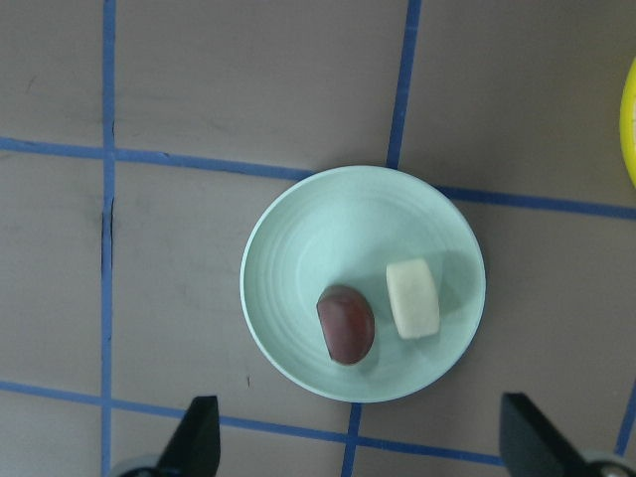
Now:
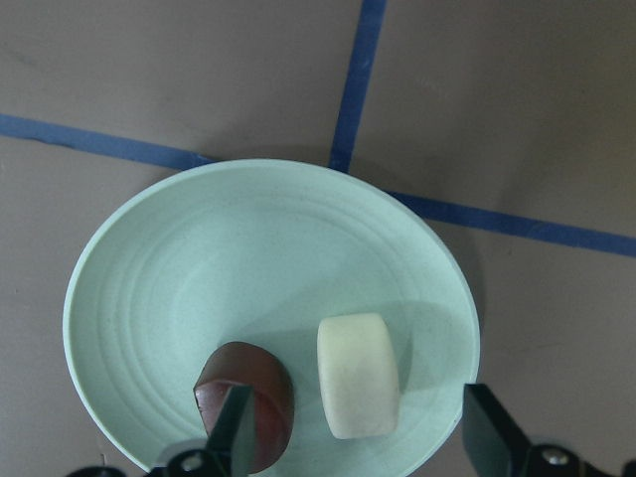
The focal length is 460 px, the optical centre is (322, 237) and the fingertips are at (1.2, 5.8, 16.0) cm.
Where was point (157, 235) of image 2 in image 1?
[290, 219]
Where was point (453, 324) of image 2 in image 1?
[468, 263]
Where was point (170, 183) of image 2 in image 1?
[299, 185]
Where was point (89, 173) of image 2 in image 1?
[253, 187]
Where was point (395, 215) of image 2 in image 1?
[427, 195]
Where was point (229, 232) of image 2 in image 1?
[329, 215]
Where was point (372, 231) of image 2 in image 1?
[413, 207]
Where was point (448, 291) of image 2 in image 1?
[463, 242]
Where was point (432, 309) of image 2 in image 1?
[454, 255]
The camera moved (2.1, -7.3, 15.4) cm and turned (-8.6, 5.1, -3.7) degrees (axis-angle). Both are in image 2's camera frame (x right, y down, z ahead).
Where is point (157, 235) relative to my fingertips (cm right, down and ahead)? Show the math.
Same point in image 1: (290, 219)
Lens distortion: small
With the camera's turn undone = (290, 219) rotated by (8.6, -5.1, 3.7) degrees = (251, 145)
Parallax in x = 251 − 157 = 94 px
Pixels from centre = 251 − 322 = -71 px
Depth = (focal length × move right − pixels from centre × move ahead) / parallax = (460 × 2.1 − (-71) × 15.4) / 94 = (966 − (-1093.4)) / 94 = 2059.4 / 94 = 21.9 cm
Right of the camera = (x − centre x) × depth / focal length = (157 − 322) × 21.9 / 460 = -7.9 cm
Down from the camera = (y − centre y) × depth / focal length = (235 − 237) × 21.9 / 460 = -0.1 cm
Offset = (right, down, depth) − fingertips = (-7.9, -0.1, 21.9) − (1.2, 5.8, 16.0) = (-9.1, -5.9, 5.9) cm
Between the fingers? no
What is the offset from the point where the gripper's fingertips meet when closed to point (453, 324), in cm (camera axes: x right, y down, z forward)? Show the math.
Same point in image 1: (468, 263)
Lens distortion: small
With the camera's turn undone = (468, 263) rotated by (8.6, -5.1, 3.7) degrees = (424, 202)
Parallax in y = 202 − 324 = -122 px
Pixels from centre = 202 − 237 = -35 px
Depth = (focal length × move down − pixels from centre × move ahead) / parallax = (460 × (-7.3) − (-35) × 15.4) / (-122) = (-3358 − (-539)) / (-122) = -2819 / (-122) = 23.1 cm
Right of the camera = (x − centre x) × depth / focal length = (453 − 322) × 23.1 / 460 = 6.6 cm
Down from the camera = (y − centre y) × depth / focal length = (324 − 237) × 23.1 / 460 = 4.4 cm
Offset = (right, down, depth) − fingertips = (6.6, 4.4, 23.1) − (1.2, 5.8, 16.0) = (5.4, -1.4, 7.1) cm
Between the fingers? no
